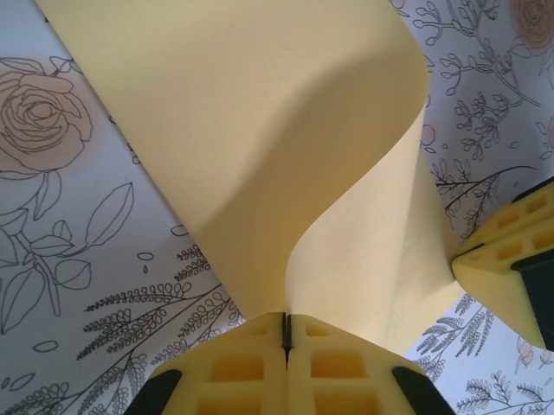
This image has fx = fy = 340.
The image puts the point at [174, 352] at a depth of 0.105 meters.
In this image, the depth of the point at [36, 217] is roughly 0.089 meters.
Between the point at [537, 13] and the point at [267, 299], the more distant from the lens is the point at [537, 13].
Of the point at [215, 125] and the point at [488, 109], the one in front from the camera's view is the point at [215, 125].
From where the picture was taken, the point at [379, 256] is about 0.103 meters away.
